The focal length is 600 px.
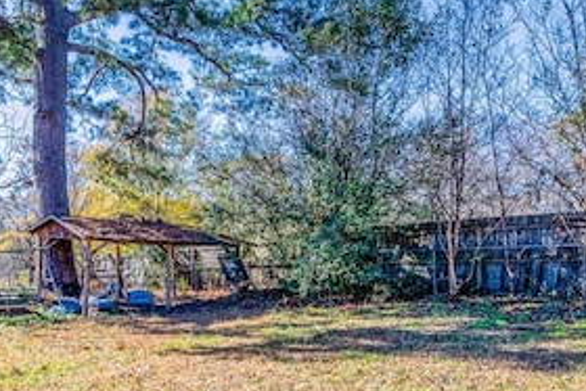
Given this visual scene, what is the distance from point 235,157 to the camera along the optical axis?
16.2 m

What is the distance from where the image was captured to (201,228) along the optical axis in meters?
17.0

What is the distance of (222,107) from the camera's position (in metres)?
15.1

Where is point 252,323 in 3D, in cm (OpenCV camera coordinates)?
(-79, 236, 1088)

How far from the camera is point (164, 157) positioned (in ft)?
51.5

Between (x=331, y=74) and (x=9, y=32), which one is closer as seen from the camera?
(x=9, y=32)

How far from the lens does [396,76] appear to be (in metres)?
14.9

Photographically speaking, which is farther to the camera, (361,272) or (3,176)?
(3,176)

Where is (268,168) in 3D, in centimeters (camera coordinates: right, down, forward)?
(-73, -66, 1567)

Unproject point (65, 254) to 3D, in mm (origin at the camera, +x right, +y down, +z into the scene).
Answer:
(-5322, 1354, 13148)

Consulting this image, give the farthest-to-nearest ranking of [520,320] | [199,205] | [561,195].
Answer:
[199,205] > [561,195] > [520,320]

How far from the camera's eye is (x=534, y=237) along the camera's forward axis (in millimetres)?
13851

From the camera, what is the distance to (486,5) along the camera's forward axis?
555 inches

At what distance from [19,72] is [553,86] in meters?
11.6

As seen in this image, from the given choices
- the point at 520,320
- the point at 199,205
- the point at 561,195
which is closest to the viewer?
the point at 520,320

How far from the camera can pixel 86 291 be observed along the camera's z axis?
1170 centimetres

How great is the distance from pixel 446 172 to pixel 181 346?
27.0ft

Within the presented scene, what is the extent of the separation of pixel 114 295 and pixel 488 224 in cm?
881

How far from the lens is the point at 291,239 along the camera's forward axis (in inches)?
574

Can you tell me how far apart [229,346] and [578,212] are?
8.30 m

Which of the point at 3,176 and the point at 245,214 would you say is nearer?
the point at 245,214

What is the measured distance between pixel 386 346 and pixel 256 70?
26.6 feet

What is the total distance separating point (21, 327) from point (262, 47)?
8.21 meters
